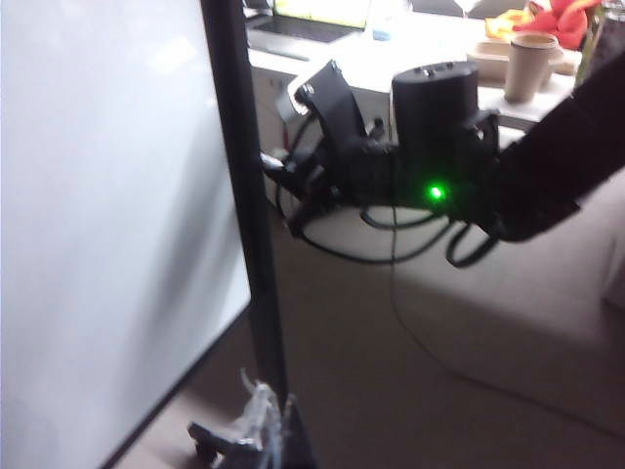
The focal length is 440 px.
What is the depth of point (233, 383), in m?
1.217
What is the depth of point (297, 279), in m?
1.511
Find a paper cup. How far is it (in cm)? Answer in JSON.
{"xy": [532, 64], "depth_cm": 74.6}
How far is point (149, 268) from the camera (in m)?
0.368
